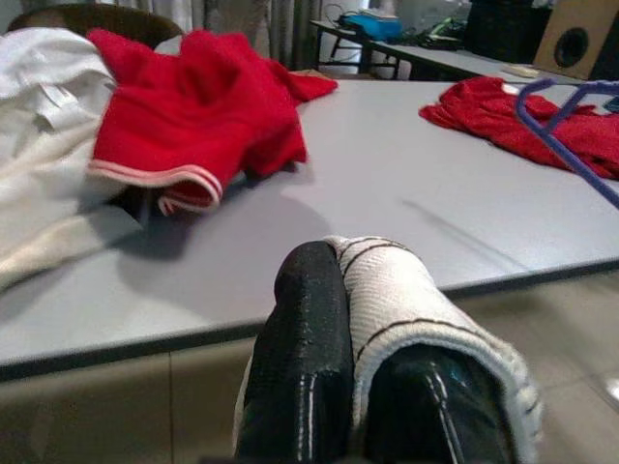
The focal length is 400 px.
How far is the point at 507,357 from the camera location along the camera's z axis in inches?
2.37

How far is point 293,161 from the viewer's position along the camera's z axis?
42.9 centimetres

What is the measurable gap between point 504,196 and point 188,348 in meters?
0.335

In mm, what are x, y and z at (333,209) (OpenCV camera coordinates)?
(19, -22, 350)

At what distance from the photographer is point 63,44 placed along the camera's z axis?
0.313m

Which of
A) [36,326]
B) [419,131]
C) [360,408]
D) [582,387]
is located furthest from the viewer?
[582,387]

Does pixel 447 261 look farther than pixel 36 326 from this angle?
Yes

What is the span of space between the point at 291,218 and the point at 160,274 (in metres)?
0.117

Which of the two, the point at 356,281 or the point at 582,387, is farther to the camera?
the point at 582,387

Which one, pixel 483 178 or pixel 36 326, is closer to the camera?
pixel 36 326

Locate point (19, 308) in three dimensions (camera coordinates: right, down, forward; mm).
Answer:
(-162, 41, 219)

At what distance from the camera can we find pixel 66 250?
0.259 meters

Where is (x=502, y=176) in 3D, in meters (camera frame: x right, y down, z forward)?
(0.215, -0.065, 0.444)

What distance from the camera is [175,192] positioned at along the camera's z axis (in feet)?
0.812

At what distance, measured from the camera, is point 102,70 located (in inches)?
12.43

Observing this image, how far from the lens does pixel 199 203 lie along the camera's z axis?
24.8cm

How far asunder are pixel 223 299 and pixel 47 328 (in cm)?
9.3

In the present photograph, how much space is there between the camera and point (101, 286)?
0.786 feet

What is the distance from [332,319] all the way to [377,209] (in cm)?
30.0

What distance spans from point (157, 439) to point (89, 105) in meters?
0.749

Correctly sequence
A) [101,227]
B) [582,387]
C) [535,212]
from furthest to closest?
[582,387] > [535,212] > [101,227]

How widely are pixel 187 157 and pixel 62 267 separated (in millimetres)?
108

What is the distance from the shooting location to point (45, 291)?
0.232m
